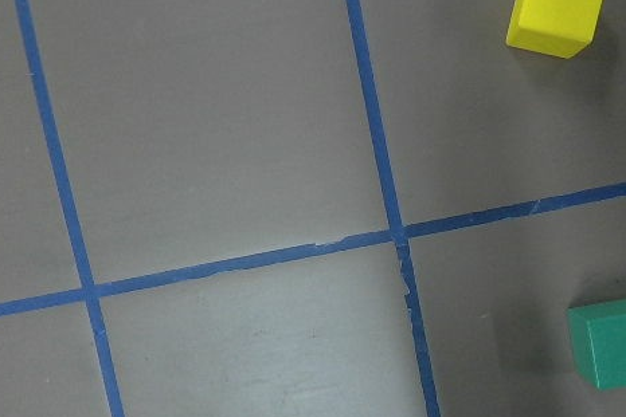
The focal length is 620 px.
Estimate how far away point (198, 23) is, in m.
0.45
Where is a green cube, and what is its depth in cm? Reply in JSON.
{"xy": [617, 343], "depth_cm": 42.2}
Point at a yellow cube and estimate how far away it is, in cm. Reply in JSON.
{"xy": [556, 7], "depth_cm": 39.9}
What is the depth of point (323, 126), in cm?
46.0
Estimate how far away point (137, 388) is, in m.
0.48
